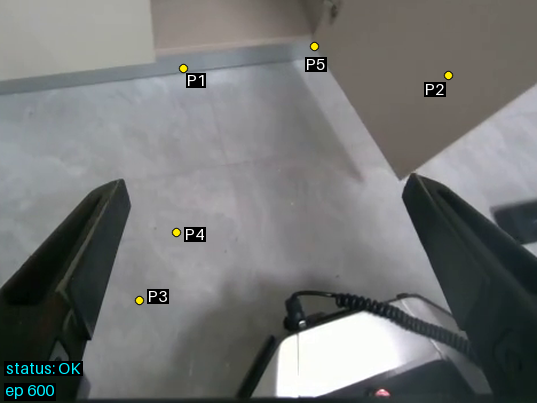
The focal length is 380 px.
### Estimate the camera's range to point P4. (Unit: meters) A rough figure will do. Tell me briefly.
About 0.78 meters from the camera.

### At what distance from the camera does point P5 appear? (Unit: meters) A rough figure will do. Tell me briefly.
About 0.93 meters.

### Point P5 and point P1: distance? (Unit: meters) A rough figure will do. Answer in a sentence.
The distance is about 0.33 meters.

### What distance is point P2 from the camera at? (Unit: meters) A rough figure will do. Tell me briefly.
Approximately 0.61 meters.

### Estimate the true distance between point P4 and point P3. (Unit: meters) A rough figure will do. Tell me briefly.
0.16 meters or so.

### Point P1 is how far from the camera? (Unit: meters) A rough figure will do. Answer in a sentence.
I'd say 0.90 meters.

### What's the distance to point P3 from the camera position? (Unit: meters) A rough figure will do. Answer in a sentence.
That's 0.72 meters.

